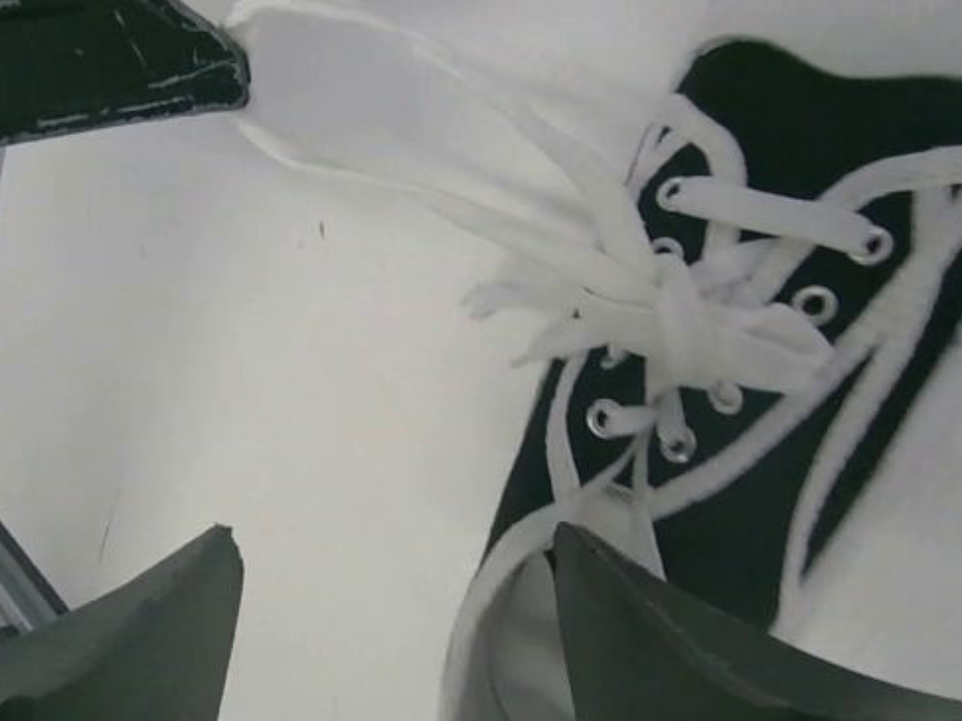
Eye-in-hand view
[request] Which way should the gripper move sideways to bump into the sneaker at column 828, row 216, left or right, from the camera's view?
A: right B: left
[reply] A: right
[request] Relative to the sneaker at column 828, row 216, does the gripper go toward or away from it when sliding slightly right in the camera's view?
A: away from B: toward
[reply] B: toward
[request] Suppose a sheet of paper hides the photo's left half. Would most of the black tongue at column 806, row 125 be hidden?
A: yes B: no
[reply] B: no
